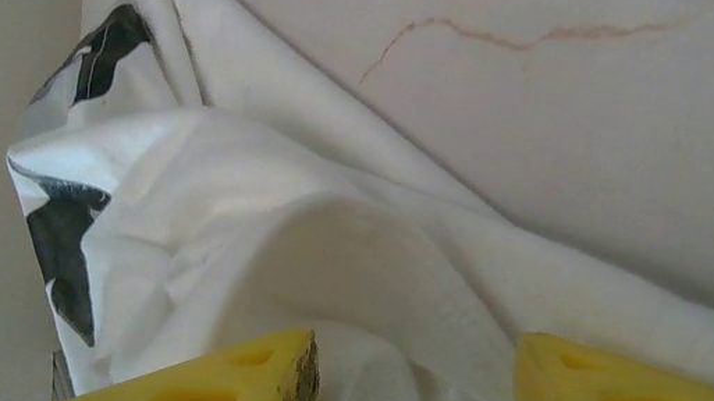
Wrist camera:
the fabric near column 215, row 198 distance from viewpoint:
16.2 cm.
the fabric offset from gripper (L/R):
Left: 6.0 cm.
